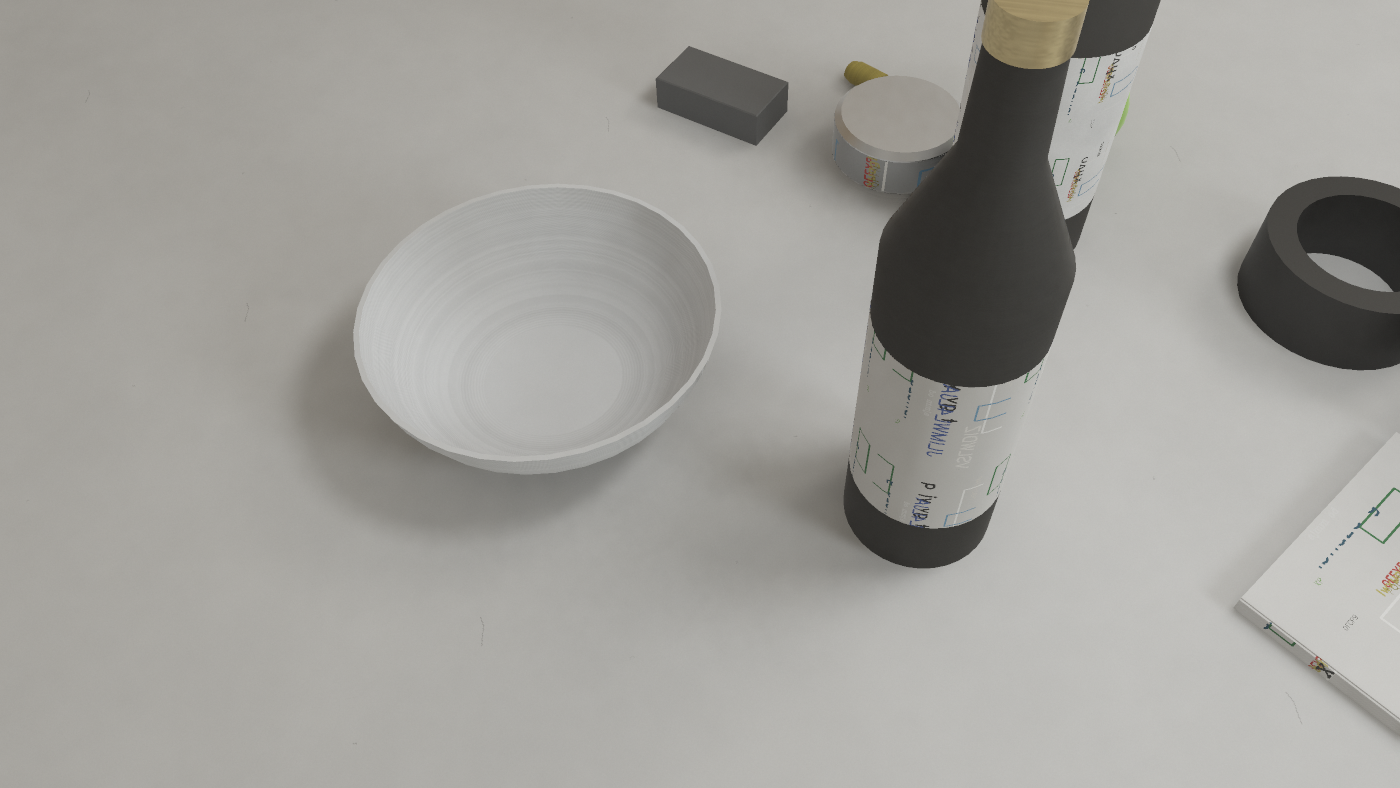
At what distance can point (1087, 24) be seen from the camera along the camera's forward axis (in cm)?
54.4

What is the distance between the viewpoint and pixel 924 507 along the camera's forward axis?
51.7 centimetres

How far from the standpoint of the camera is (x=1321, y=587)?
54.0cm

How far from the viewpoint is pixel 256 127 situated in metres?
0.785

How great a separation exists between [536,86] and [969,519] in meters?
0.463

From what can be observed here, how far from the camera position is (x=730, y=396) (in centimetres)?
63.1

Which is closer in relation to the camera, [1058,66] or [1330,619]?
[1058,66]

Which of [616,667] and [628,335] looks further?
[628,335]

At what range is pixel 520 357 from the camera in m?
0.647

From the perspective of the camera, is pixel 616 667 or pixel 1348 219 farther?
pixel 1348 219

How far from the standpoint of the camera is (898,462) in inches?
19.64

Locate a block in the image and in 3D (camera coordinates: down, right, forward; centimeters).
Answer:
[722, 95], at (-20.1, 1.5, 75.2)

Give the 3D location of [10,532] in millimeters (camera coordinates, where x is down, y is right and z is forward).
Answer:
(73, -364, 590)

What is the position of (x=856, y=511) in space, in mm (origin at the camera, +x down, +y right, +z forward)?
(59, 78, 560)

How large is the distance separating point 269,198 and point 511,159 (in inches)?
6.35

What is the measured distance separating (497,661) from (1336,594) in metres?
0.405

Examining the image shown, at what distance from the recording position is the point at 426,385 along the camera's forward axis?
617 mm

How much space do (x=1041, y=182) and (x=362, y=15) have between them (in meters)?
0.644
